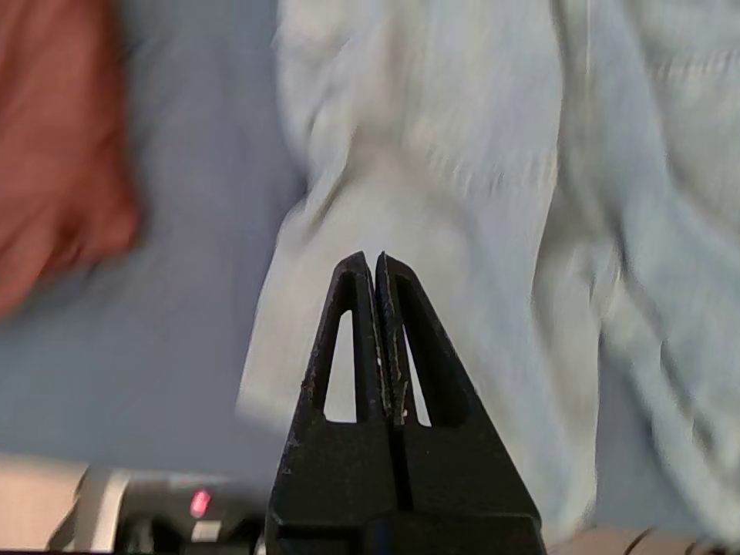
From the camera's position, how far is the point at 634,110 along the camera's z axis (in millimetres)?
308

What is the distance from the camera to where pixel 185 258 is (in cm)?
39.5

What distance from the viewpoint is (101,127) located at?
1.191 feet

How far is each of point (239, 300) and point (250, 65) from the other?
189mm

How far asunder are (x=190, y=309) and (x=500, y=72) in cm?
29.0

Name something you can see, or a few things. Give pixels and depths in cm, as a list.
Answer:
- jeans (449,154): 34.6 cm

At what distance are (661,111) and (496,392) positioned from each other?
20.8cm

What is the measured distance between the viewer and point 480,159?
1.110 feet

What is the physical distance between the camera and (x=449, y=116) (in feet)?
1.12

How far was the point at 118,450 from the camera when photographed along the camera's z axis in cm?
41.0

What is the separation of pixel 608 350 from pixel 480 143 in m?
0.16

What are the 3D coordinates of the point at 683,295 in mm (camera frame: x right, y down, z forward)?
(192, 11, 318)

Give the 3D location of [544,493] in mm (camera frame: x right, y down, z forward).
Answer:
(118, 147, 344)

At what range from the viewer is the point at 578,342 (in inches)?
13.13

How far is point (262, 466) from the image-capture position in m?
0.41

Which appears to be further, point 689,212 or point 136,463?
point 136,463
